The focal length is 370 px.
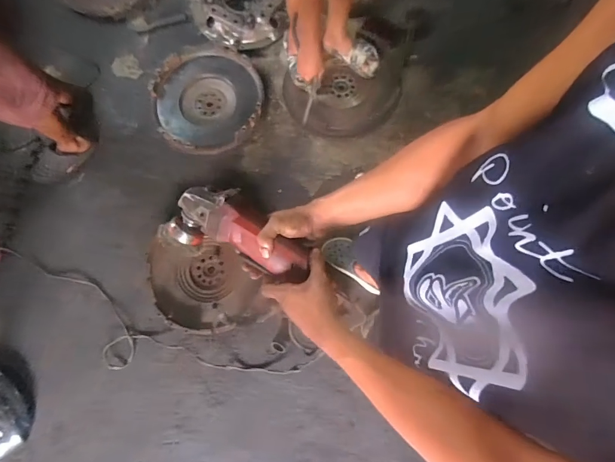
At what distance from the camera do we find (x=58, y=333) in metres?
1.546

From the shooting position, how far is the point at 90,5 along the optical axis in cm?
168.8

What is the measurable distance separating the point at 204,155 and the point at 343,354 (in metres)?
1.368

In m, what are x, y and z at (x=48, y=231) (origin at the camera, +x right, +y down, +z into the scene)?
(-1.092, 0.004, 1.557)

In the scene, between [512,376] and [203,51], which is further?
[203,51]

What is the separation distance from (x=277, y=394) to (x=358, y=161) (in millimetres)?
1008

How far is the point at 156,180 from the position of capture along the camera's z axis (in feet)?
5.555

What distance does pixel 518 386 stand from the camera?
0.944ft

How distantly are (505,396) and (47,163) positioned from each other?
1.850m

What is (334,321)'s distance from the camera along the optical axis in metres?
0.480

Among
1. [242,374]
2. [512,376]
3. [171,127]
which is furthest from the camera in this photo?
[171,127]

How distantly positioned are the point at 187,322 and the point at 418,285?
1.169 m

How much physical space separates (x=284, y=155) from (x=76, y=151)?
2.921ft

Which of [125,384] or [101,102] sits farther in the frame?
[101,102]

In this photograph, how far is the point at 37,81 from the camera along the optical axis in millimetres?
1103

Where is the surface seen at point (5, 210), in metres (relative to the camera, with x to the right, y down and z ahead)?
(-1.268, -0.086, 1.545)

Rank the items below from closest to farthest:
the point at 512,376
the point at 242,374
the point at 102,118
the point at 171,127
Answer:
1. the point at 512,376
2. the point at 242,374
3. the point at 171,127
4. the point at 102,118

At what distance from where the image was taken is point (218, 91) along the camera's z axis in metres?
1.689

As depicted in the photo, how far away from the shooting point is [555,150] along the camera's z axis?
0.811ft

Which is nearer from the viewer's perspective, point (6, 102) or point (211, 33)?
point (6, 102)

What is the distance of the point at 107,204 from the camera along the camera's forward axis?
1686 millimetres

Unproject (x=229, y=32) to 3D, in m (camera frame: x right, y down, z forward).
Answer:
(-0.357, -0.910, 1.706)

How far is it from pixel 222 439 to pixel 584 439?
1.427 m
